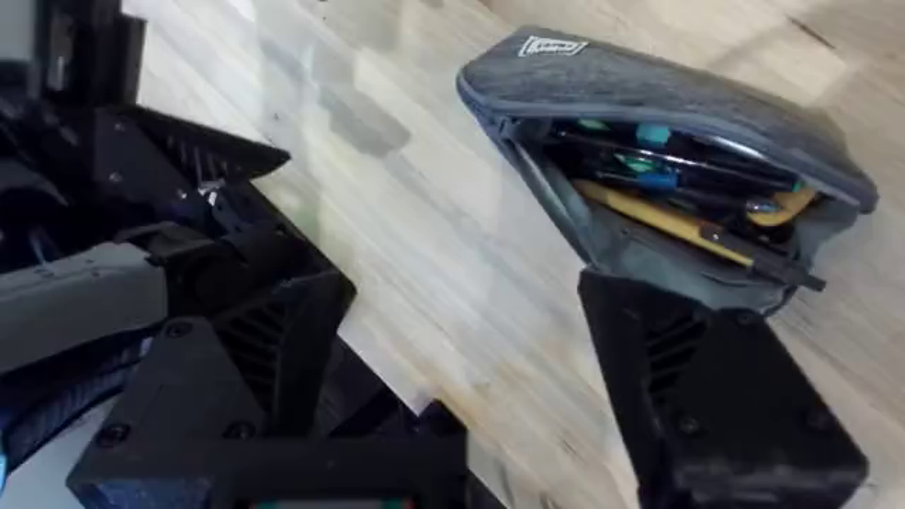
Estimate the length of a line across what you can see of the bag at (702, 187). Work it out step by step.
Physical size ≈ 20.0 cm
Edge pixels: (475, 115), (837, 231)
Apparent size = √((837 - 475)² + (231 - 115)²) = 380 px
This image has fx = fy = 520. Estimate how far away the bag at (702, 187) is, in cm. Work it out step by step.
Distance from the camera = focal length · physical size / apparent size = 520 · 20.0 / 380 = 27.4 cm
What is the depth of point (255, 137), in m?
0.531
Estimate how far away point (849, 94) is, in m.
0.277
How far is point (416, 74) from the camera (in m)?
0.411
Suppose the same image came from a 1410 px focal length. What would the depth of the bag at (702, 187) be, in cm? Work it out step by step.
Distance from the camera = focal length · physical size / apparent size = 1410 · 20.0 / 380 = 74.2 cm
